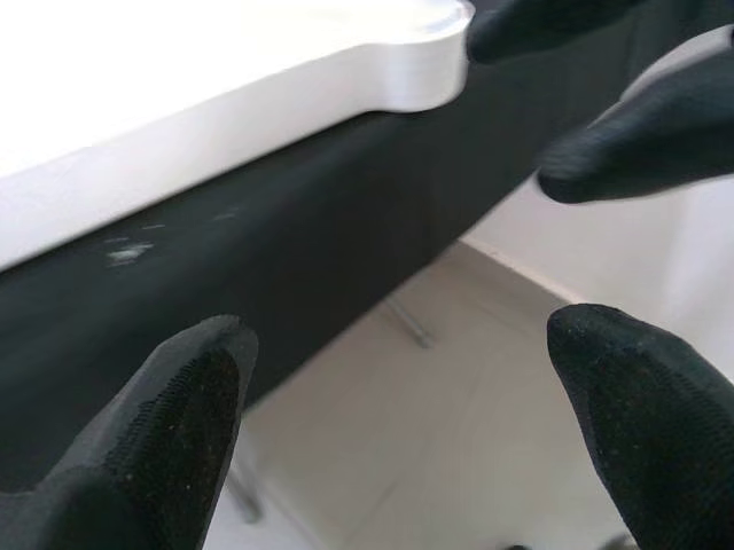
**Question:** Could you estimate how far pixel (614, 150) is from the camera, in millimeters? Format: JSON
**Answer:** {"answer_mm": 100}

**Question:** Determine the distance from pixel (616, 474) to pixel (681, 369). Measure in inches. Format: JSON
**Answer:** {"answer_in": 0.8}

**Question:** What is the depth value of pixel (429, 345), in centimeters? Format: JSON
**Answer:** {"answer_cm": 94.1}

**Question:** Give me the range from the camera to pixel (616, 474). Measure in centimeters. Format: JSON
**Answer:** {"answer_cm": 7.7}

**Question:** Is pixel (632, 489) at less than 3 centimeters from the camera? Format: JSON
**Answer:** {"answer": false}

